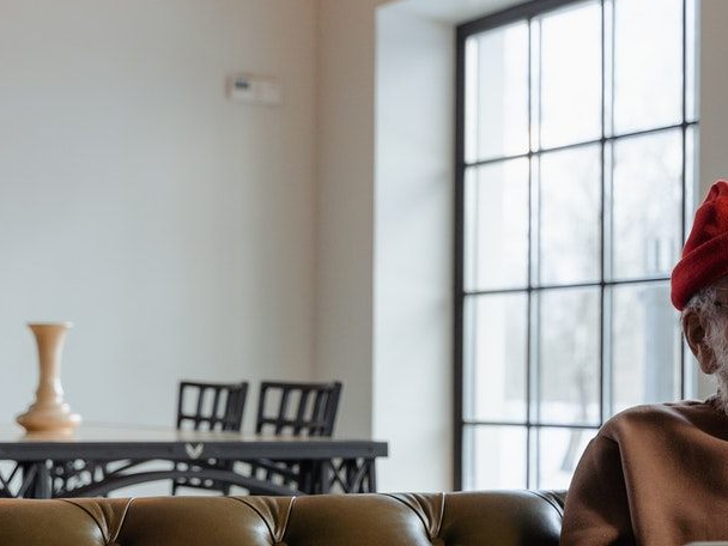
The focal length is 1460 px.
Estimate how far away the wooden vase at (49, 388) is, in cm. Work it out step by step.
Endpoints: (48, 322), (48, 436)
Real size ≈ 34.6 cm
Size in the image = 436 − 322 = 114 px
Depth = focal length × real size ÷ size in the image = 1460 × 34.6 ÷ 114 = 443.1 cm
